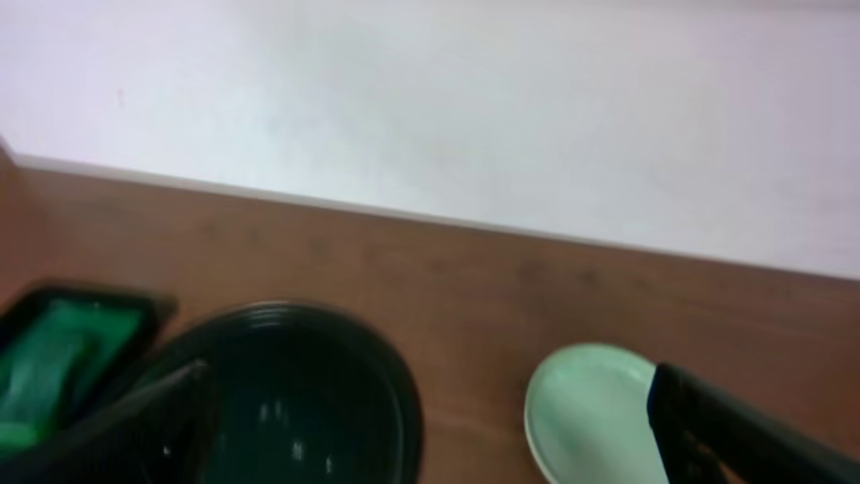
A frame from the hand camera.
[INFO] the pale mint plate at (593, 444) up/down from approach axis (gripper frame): down: 0.314m
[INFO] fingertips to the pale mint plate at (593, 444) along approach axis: 0.256m
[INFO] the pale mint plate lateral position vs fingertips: right: 0.174m
